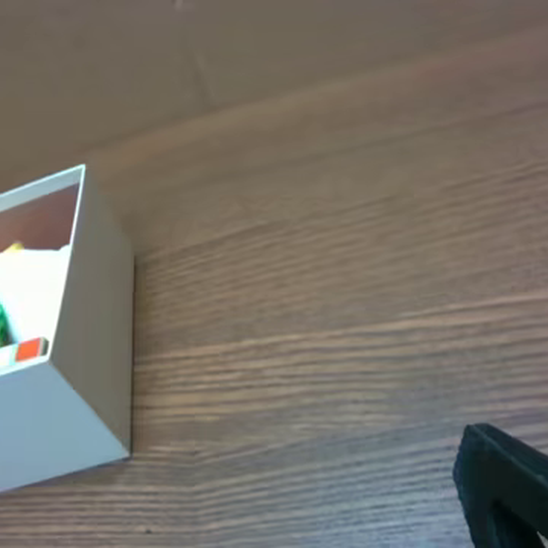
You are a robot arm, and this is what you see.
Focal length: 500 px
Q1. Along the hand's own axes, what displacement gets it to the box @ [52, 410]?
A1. 8.1 centimeters left, then 9.3 centimeters down, then 12.2 centimeters forward

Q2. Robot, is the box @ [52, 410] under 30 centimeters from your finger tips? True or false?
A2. True

